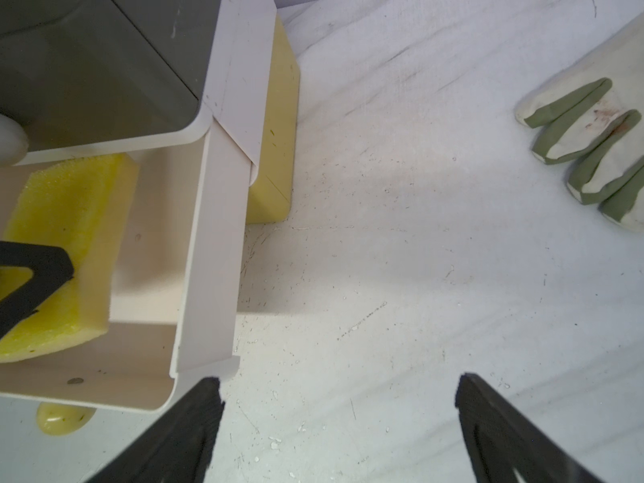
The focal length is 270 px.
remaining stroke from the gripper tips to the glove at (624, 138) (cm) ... 18.4
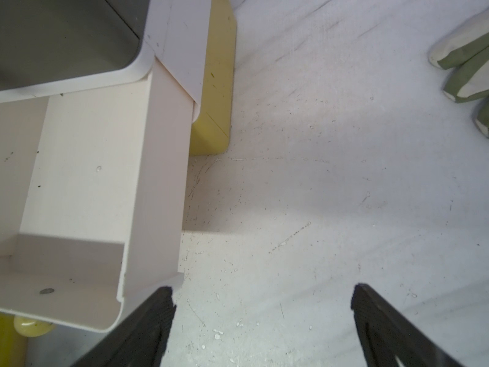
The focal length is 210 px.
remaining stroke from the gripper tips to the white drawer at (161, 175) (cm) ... 6.8
